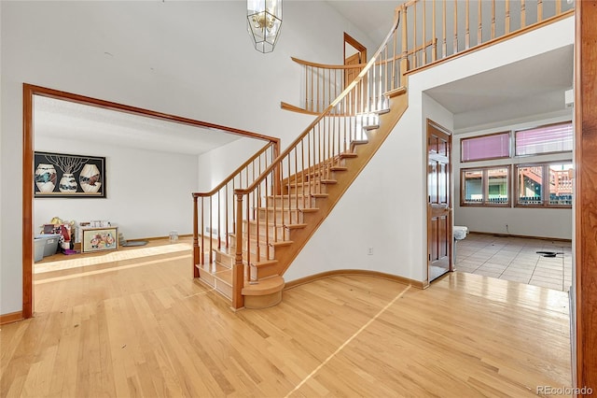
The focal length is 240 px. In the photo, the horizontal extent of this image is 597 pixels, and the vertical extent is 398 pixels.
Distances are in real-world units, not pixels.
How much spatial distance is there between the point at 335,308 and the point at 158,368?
152 cm

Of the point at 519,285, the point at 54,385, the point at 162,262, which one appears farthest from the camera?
the point at 162,262

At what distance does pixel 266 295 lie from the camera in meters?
2.39

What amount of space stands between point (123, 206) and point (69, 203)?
3.18 feet

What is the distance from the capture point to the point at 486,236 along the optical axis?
6.51 meters

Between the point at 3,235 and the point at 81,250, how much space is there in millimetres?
3317

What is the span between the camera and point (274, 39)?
2221 mm

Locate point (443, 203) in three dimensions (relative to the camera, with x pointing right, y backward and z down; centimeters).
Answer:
(210, -346, 6)

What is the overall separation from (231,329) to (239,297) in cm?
37

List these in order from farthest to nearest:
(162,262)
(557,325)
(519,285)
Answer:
(162,262) > (519,285) > (557,325)

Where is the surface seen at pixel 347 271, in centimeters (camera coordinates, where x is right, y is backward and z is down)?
(70, -341, 103)

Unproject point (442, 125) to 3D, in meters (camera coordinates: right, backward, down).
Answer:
(2.05, -3.40, -1.04)

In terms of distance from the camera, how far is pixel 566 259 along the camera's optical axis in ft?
13.5

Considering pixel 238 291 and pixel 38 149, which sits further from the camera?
pixel 38 149

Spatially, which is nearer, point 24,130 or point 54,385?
point 54,385

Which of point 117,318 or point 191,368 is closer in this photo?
point 191,368

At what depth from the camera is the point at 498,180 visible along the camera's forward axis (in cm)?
660

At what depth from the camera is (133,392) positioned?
1354mm

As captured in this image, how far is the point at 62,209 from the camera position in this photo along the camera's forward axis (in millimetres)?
5168

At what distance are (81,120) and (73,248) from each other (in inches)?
106

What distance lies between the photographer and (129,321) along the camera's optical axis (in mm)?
2141

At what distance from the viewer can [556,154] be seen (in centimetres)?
561

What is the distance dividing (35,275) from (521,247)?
8736 millimetres
